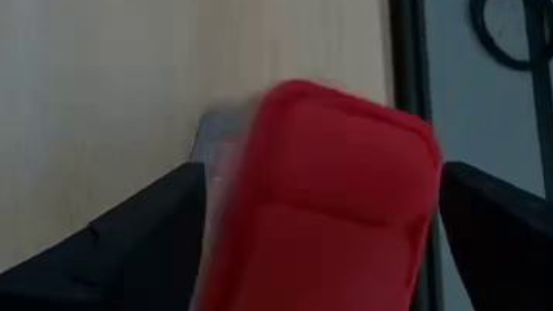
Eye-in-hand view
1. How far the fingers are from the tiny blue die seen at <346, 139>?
Not in frame.
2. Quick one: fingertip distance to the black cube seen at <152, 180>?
Not in this picture.
